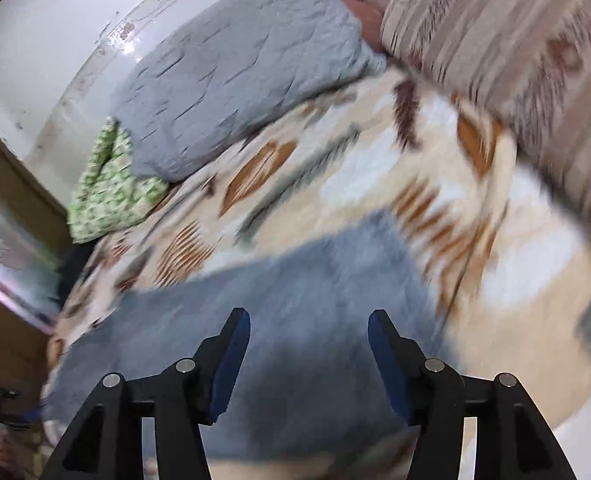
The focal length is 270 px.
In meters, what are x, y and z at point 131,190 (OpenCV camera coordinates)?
(-0.421, -0.129, 0.584)

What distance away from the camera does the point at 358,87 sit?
18.19 inches

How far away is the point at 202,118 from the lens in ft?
1.713

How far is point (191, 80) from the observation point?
48.9cm

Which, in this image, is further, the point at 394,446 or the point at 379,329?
the point at 394,446

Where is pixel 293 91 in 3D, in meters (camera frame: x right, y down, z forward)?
(-0.006, -0.307, 0.493)

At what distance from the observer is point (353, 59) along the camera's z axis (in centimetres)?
44.8

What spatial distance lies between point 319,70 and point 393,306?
19.22 inches

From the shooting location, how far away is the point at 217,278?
28.3 cm

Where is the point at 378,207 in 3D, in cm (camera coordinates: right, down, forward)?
(8.3, -3.3, 25.7)

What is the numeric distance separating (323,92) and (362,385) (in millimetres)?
537

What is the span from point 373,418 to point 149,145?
65.4 cm

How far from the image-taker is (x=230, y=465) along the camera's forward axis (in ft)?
0.533

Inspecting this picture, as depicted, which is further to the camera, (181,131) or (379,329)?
(181,131)

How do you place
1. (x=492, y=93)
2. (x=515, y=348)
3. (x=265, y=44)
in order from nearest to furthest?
1. (x=515, y=348)
2. (x=492, y=93)
3. (x=265, y=44)

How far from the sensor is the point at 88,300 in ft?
1.751

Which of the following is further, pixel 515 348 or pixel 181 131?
pixel 181 131

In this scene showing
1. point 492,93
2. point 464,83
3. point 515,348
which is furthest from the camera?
point 464,83

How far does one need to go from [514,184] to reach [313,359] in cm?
22.7

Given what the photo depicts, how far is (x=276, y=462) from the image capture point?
15.2cm

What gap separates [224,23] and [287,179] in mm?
423

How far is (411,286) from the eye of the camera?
0.179m

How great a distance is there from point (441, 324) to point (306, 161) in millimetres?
295
